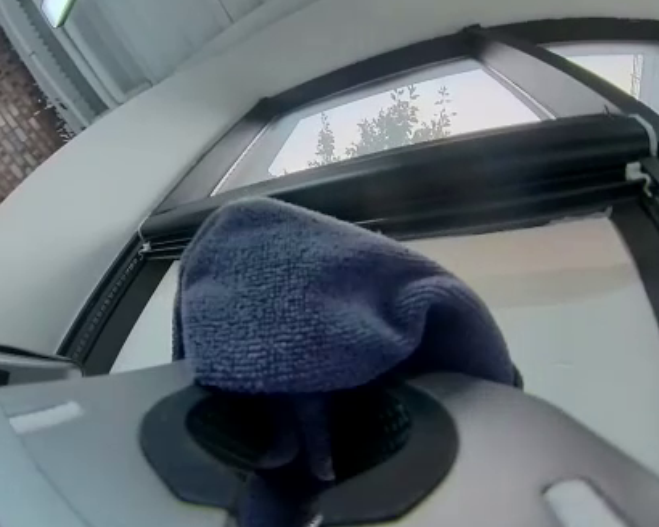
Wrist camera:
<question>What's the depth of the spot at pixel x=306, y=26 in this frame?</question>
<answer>The camera is separated from the spot at pixel x=306, y=26 by 68.9 cm.</answer>
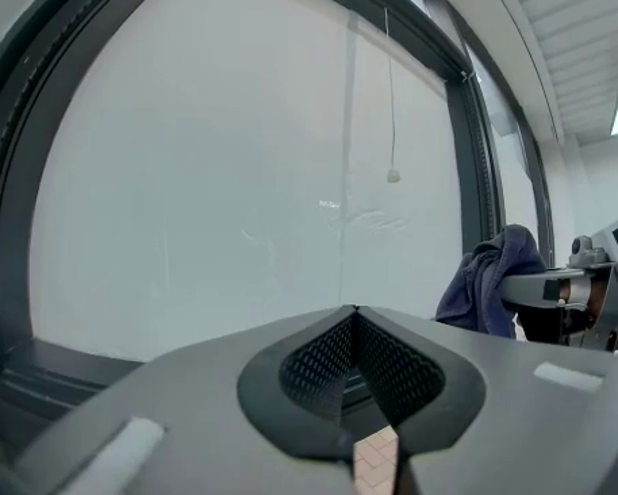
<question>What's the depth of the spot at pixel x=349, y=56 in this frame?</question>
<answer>The camera is separated from the spot at pixel x=349, y=56 by 30.2 cm.</answer>
